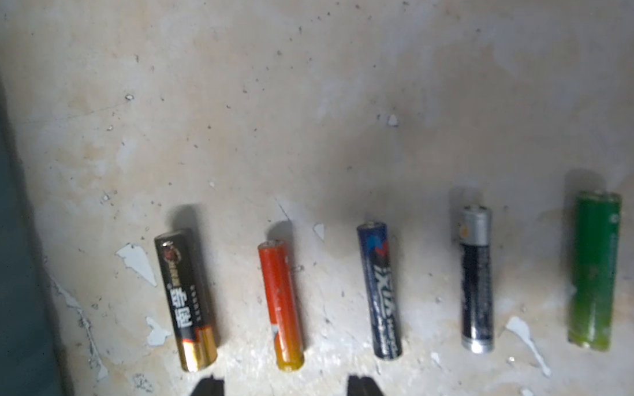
Input: Depth of the point at (570, 330) from the viewer? Roughly is fine.
Output: 13 cm.
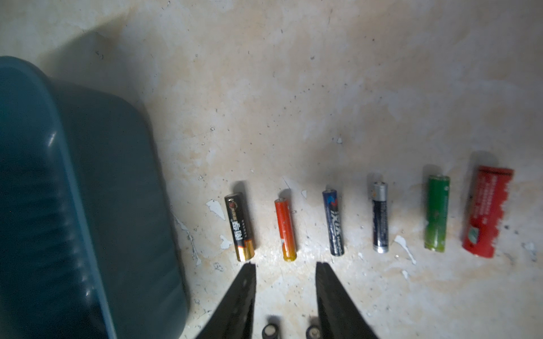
Input: Depth of the point at (66, 135) from the viewer? Roughly is fine.
Output: 11 cm.
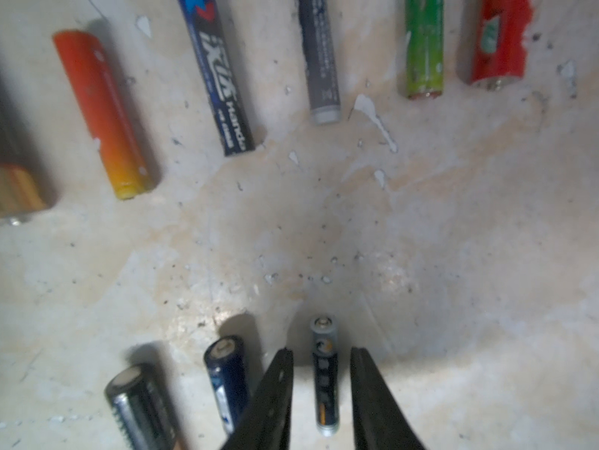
Input: Depth of the point at (532, 154) from the viewer? Roughly is fine.
Output: 8 cm.
